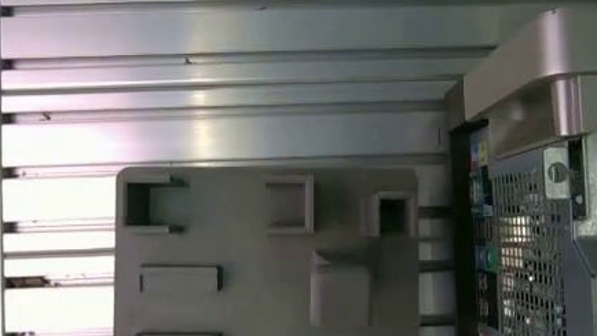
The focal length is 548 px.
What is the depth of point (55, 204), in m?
0.392
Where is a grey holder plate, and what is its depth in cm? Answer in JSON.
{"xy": [218, 319], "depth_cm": 38.6}
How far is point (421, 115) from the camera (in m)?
0.403
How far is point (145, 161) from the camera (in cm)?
39.5
